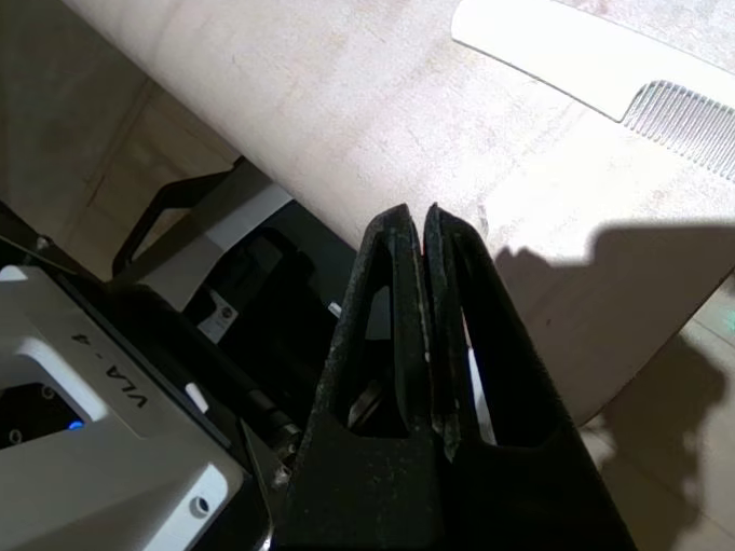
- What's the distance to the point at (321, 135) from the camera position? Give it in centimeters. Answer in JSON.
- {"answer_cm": 25.2}
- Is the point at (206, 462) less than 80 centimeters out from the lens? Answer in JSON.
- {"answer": true}
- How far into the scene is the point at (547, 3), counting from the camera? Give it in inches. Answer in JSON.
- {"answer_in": 8.7}
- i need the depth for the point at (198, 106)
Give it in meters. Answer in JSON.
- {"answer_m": 0.279}
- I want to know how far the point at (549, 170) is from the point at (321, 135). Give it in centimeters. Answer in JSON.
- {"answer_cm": 8.2}
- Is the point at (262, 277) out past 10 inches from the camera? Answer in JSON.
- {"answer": true}
